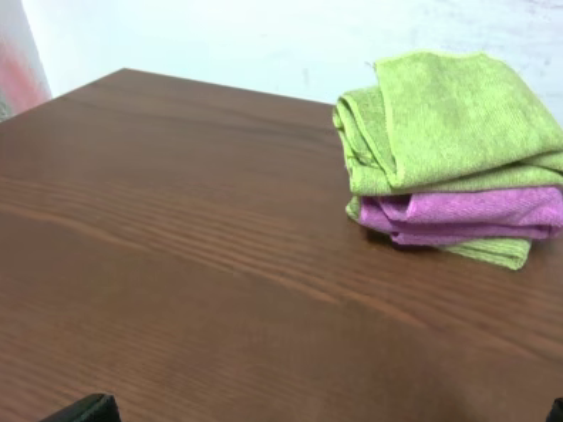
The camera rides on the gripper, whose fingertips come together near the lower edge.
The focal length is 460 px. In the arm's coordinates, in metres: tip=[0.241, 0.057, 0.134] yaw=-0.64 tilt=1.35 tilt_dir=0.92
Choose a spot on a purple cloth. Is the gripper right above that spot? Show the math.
Purple cloth: at (430, 218)
Going straight down, the gripper lands: below the image
Error right in the image ~ 0.077 m
Error up in the image ~ 0.215 m
Image right, in the arm's axes = (cos(yaw), sin(yaw)) = (cos(-0.64), sin(-0.64)) = (0.802, -0.597)
Image up, in the arm's axes = (-sin(yaw), cos(yaw)) = (0.597, 0.802)
Move = error right * image right + error up * image up = 0.077 * (0.802, -0.597) + 0.215 * (0.597, 0.802) = (0.190, 0.126) m
Target = tip + move = (0.241, 0.057) + (0.190, 0.126) = (0.431, 0.183) m
Distance to move = sqrt(0.190**2 + 0.126**2) = 0.228 m
Lined up (within 0.02 m)? 0.228 >= 0.02, so no
